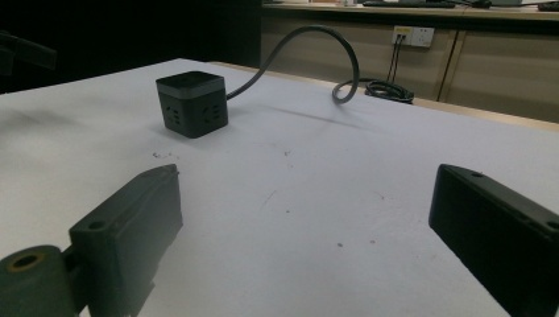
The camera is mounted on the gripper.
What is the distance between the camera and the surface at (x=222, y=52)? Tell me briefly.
Looking through the camera, the surface at (x=222, y=52) is about 142.3 cm away.
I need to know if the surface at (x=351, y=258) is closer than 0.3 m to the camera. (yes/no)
Yes.
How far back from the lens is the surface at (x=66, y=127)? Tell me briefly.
From the viewpoint of this photo, the surface at (x=66, y=127) is 34.3 cm away.
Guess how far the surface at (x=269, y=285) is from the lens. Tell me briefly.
Seen from the camera, the surface at (x=269, y=285) lies at a depth of 16.0 cm.
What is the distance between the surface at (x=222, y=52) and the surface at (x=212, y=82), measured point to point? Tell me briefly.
The Euclidean distance from the surface at (x=222, y=52) to the surface at (x=212, y=82) measures 121.7 cm.
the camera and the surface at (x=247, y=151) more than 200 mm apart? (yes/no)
Yes.
